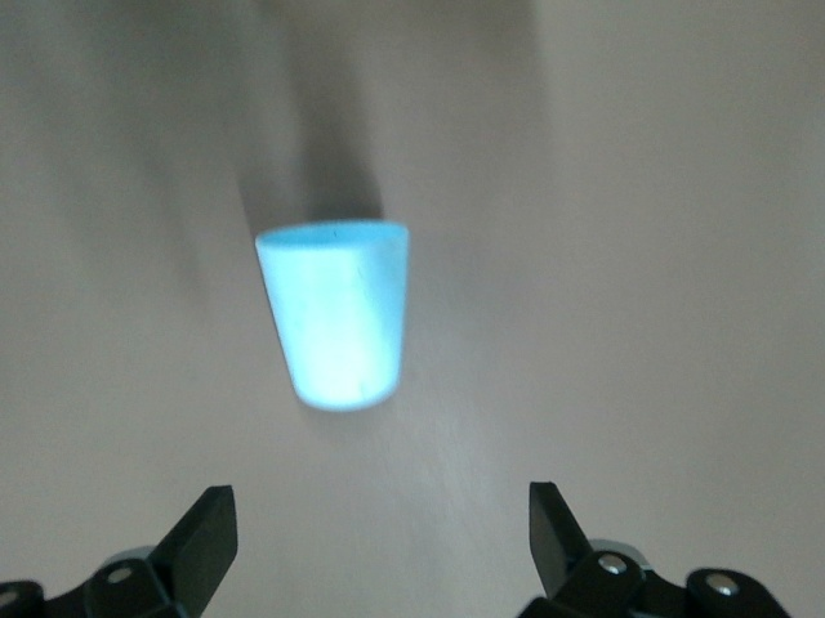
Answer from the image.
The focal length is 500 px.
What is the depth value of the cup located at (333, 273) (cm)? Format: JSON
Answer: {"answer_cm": 22.0}
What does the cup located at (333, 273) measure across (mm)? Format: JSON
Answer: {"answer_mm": 65}
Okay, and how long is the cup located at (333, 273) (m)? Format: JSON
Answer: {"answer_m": 0.102}
